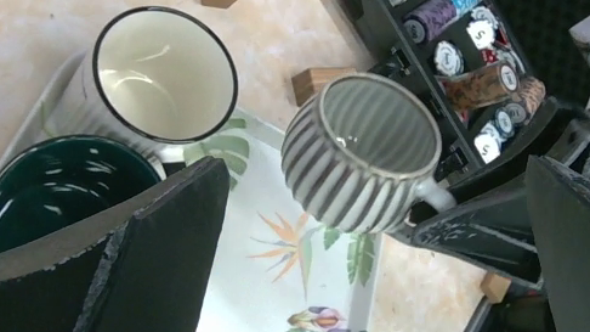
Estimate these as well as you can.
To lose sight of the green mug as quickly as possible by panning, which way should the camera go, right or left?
right
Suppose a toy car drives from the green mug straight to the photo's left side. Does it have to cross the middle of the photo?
no
